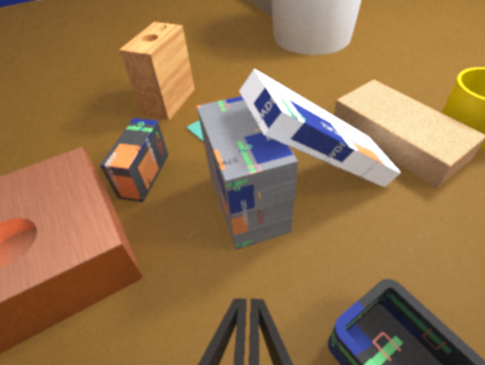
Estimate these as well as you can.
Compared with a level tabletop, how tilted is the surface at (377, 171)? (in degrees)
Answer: About 90°.
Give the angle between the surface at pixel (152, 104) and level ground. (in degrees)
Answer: About 90°.
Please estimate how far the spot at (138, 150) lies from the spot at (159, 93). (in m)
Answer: About 0.097m.
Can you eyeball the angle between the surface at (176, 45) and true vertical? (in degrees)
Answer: About 0°.
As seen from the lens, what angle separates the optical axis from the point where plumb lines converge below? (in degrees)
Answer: About 42°.
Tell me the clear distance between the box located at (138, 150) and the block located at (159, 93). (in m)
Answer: About 0.053m.
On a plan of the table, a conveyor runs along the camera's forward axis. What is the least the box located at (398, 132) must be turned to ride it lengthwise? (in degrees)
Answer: About 33°.
